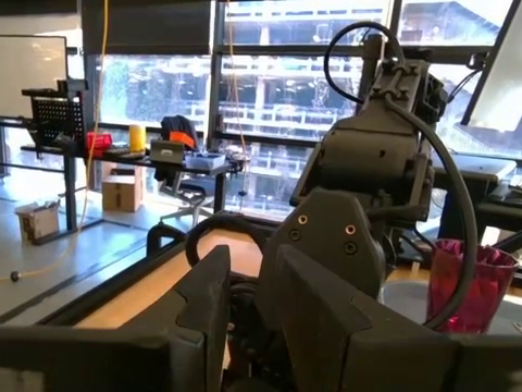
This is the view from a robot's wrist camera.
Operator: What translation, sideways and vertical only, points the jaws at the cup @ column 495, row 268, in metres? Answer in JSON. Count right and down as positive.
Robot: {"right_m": 0.302, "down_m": 0.153}
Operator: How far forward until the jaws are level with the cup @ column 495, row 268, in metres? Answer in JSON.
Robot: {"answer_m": 0.250}
